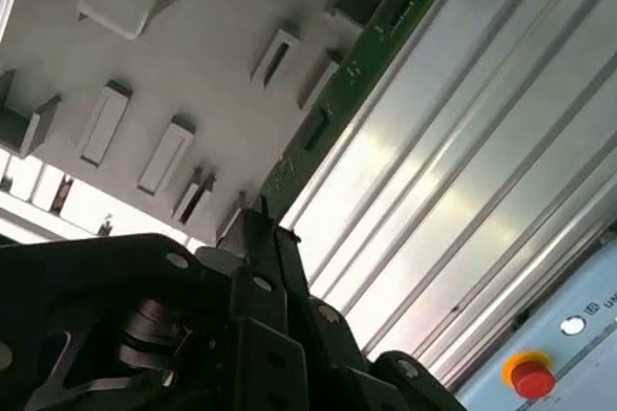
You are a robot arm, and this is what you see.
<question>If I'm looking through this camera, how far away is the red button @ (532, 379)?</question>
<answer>42.3 cm</answer>
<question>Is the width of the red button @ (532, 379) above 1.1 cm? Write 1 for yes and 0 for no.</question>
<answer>1</answer>
